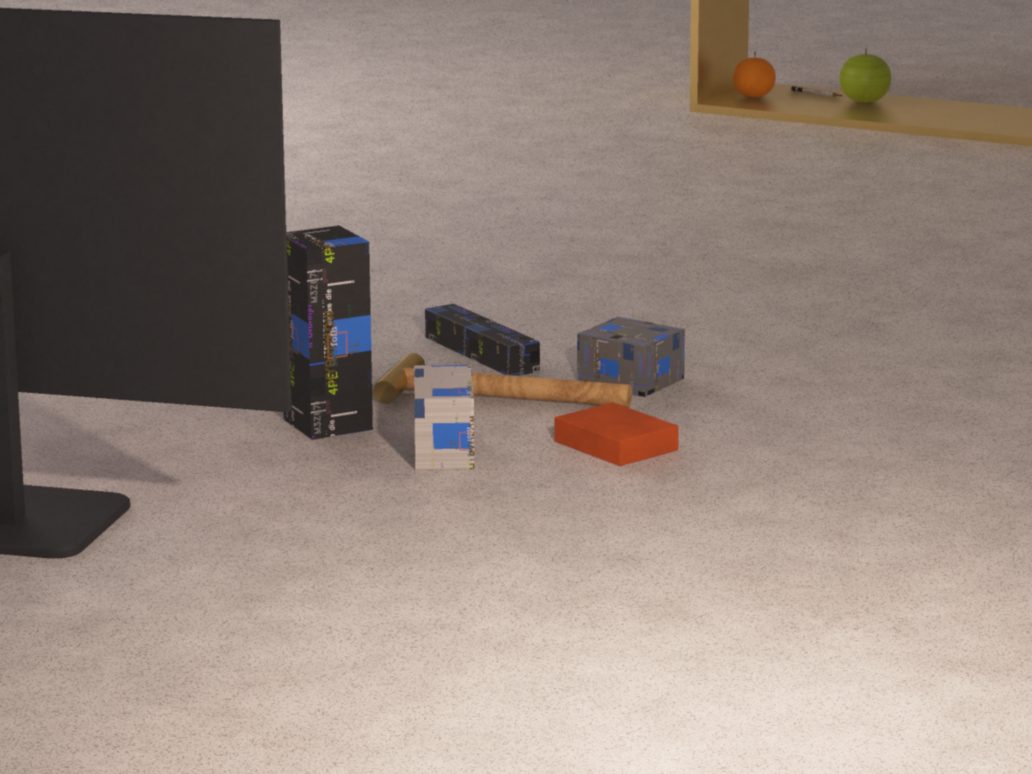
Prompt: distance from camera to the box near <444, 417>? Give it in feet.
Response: 10.0 feet

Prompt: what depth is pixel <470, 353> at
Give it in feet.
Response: 11.3 feet

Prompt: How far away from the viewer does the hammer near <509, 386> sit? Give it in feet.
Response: 10.8 feet

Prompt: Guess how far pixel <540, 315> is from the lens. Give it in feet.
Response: 11.9 feet

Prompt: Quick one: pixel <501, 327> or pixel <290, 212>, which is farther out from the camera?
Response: pixel <290, 212>

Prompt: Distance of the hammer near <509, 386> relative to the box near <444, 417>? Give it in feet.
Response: 0.8 feet

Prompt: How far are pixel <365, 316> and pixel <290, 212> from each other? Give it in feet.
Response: 3.2 feet

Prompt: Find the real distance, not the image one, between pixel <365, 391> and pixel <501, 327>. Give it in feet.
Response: 1.0 feet

